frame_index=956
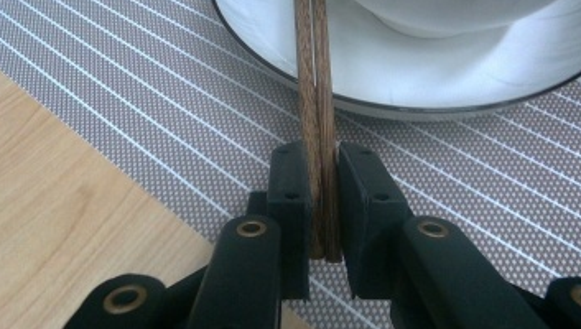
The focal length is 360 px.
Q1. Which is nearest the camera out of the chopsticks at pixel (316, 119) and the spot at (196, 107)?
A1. the chopsticks at pixel (316, 119)

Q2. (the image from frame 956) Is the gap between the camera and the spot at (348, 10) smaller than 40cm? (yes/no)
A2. yes

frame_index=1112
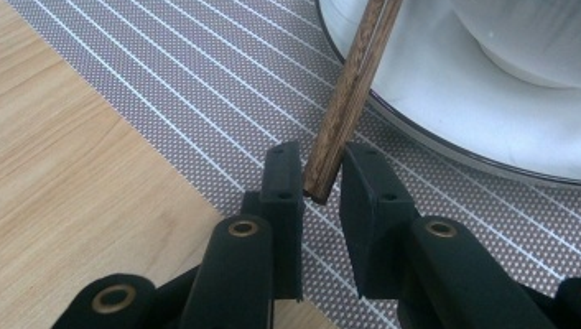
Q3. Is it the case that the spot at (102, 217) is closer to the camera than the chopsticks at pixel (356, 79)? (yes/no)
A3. no

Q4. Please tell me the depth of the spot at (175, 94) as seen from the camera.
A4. ~16.8cm

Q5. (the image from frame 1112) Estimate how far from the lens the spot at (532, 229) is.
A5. ~12.9cm

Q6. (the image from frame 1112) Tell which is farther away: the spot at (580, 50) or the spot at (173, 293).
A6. the spot at (580, 50)

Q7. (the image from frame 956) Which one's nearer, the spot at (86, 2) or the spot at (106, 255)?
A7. the spot at (106, 255)

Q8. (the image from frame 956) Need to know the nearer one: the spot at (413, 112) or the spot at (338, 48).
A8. the spot at (413, 112)

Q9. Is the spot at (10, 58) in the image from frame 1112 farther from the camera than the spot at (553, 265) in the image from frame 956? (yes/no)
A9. yes

